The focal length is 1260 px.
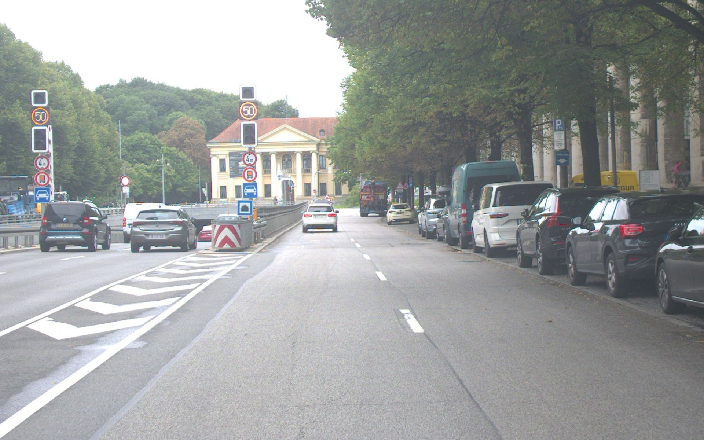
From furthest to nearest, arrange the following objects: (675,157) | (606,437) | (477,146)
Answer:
(477,146)
(675,157)
(606,437)

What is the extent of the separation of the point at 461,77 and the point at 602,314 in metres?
15.7

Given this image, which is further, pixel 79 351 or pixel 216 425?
pixel 79 351

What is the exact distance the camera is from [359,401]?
9.60 meters

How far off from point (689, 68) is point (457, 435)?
21633 millimetres

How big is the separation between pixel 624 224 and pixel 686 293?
3.61 metres

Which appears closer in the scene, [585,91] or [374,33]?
[374,33]

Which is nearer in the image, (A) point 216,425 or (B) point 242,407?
(A) point 216,425

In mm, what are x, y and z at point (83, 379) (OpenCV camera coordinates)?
(-2264, 1387, 10693)

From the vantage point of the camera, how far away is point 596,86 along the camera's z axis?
29.3 meters

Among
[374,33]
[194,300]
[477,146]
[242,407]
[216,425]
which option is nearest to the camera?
[216,425]

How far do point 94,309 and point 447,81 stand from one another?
59.3 ft

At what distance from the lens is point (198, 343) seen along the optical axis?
529 inches

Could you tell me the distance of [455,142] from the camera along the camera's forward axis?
221 feet

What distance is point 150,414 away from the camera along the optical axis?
8987 millimetres

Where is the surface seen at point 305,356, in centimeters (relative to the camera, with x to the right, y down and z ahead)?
(-43, 136, 1222)

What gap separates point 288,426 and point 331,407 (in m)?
0.78

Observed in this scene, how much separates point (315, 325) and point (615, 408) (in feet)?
22.1

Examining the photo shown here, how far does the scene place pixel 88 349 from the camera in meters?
12.9

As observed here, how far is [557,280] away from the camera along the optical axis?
77.1 feet

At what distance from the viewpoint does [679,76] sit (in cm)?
2825

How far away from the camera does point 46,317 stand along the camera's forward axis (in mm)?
16788

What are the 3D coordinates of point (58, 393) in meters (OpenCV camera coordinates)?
(-2.30, 1.39, 9.89)
